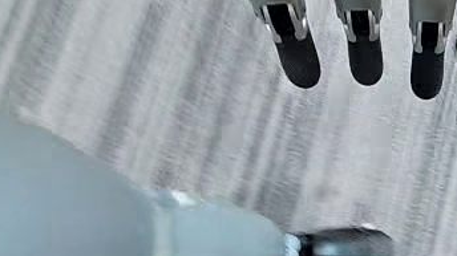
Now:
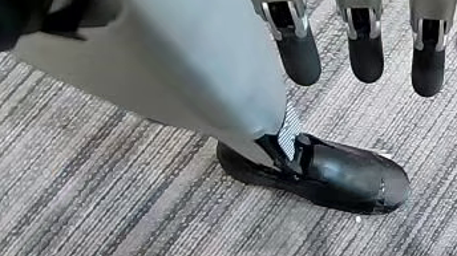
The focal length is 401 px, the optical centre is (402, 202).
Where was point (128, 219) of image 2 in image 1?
out of view
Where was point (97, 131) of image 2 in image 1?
out of view
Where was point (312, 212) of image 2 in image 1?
out of view
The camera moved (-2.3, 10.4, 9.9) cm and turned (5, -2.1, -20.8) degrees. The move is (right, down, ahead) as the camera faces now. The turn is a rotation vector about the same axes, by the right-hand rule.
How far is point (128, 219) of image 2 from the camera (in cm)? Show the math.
Same point in image 1: out of view, so can't triangulate
Depth by eye: about 44.0 cm
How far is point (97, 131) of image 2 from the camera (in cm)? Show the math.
Same point in image 1: out of view, so can't triangulate
Depth by eye: about 44.6 cm
